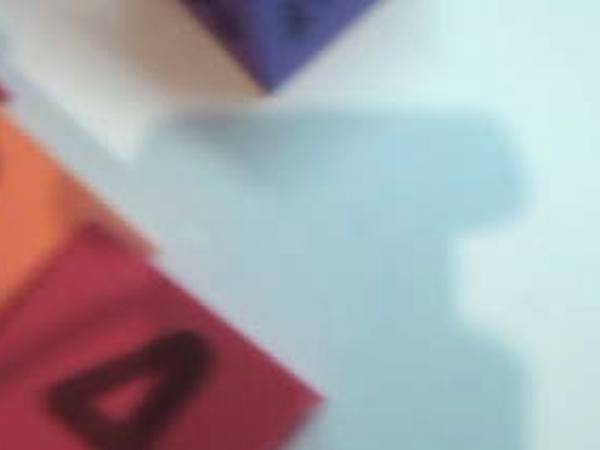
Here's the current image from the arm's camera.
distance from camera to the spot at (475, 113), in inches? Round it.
9
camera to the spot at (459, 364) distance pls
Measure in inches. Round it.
8
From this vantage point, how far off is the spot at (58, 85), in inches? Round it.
9
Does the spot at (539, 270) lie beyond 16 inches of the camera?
No
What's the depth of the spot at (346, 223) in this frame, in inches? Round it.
8
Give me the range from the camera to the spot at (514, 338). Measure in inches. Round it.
8
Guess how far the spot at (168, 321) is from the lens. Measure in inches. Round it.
6
